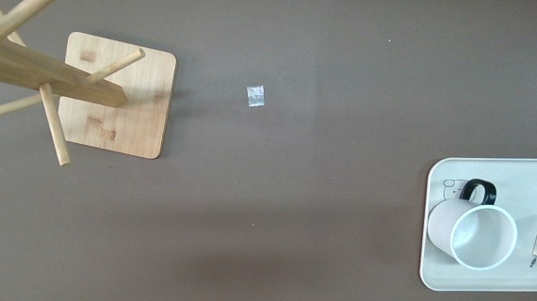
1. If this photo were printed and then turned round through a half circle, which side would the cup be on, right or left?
left
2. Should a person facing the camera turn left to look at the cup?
yes
